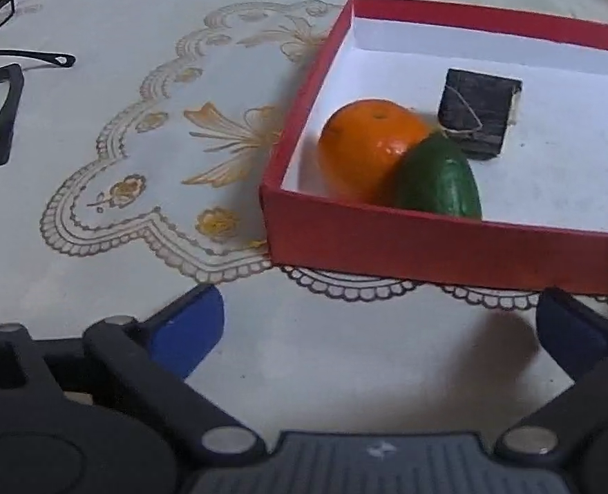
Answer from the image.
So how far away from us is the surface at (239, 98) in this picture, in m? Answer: ~0.259m
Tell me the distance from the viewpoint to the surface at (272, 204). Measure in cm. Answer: ~15.9cm
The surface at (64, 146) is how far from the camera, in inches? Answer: ~9.3in
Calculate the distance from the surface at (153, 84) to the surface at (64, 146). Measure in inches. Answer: ~2.7in
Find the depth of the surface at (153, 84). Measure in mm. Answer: ~276mm
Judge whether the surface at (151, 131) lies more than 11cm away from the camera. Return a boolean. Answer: true
